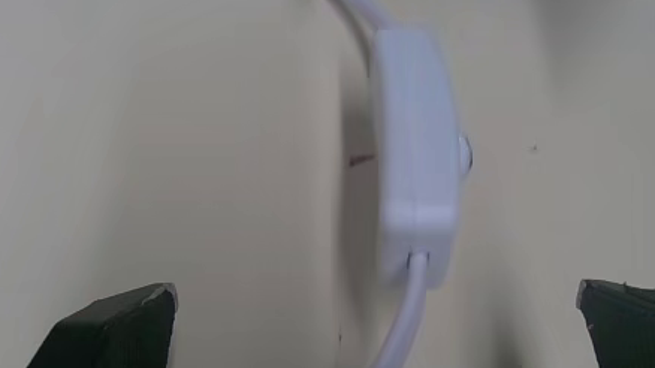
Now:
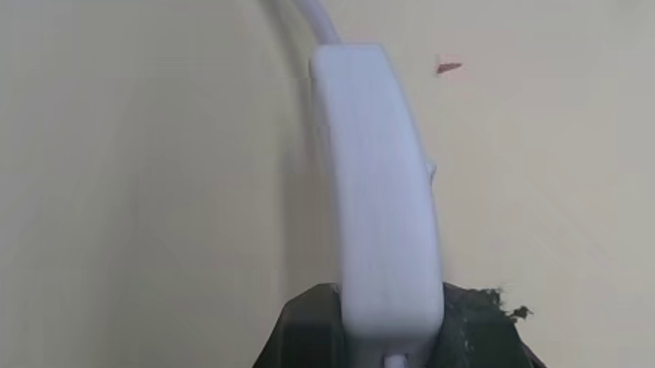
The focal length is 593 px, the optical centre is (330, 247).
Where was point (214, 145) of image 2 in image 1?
[131, 221]
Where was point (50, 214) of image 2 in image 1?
out of view
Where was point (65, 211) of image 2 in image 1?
out of view
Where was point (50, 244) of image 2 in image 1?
out of view
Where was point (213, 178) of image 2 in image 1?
[127, 256]
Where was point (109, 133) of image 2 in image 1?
[24, 210]
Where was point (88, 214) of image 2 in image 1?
out of view
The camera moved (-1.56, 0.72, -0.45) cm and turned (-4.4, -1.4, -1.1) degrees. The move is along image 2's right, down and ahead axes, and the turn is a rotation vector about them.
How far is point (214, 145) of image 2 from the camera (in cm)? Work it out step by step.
In image 1: (131, 221)
Lens distortion: small
With the camera's turn undone = (131, 221) rotated by (4.4, 1.4, 1.1) degrees = (147, 172)
Parallax in x = 147 - 214 = -67 px
Pixels from centre = 147 - 330 = -183 px
Depth = (focal length * move right - pixels from centre * move ahead) / parallax = (593 * (-1.56) - (-183) * (-0.45)) / (-67) = (-925.08 - 82.35) / (-67) = -1007.43 / (-67) = 15.0 cm
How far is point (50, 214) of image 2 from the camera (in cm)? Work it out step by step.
In image 1: out of view, so can't triangulate
Estimated depth ≈ 14.1 cm
